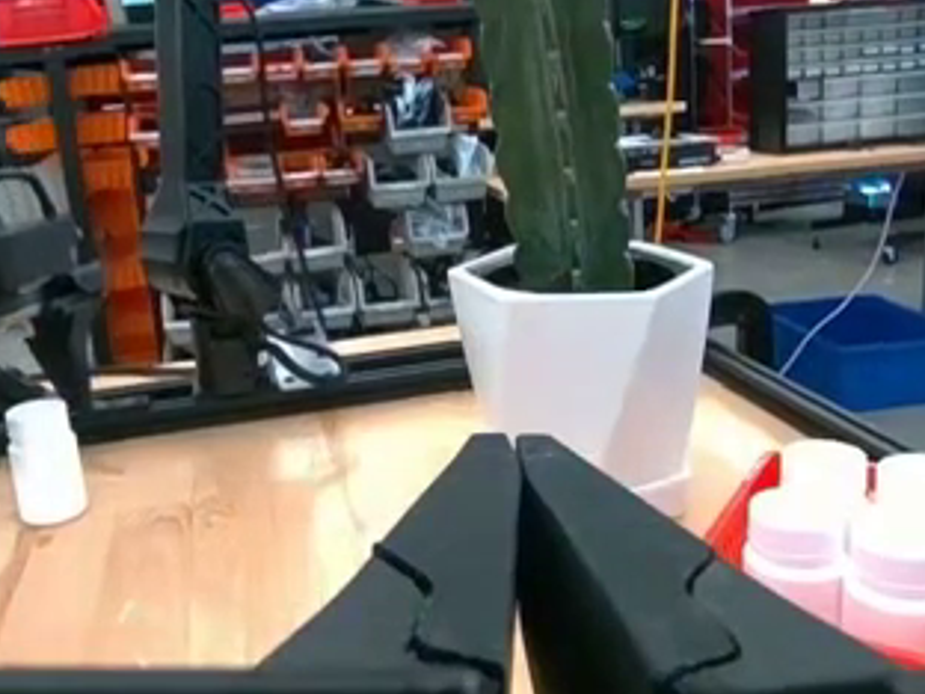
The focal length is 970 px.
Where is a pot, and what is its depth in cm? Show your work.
Pixel: (582, 360)
Endpoints: (466, 356), (699, 383)
Size in pixels = sqrt((699 - 466)^2 + (383 - 356)^2) = 235 px
Actual size ≈ 12.4 cm
Depth = focal length * actual size / size in pixels = 970 * 12.4 / 235 = 51.2 cm
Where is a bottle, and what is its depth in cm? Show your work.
Pixel: (796, 535)
Endpoints: (744, 545), (843, 562)
Size in pixels = sqrt((843 - 744)^2 + (562 - 545)^2) = 100 px
Actual size ≈ 4.0 cm
Depth = focal length * actual size / size in pixels = 970 * 4.0 / 100 = 38.8 cm
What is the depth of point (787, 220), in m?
4.709
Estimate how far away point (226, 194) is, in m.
0.728
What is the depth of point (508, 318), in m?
0.491
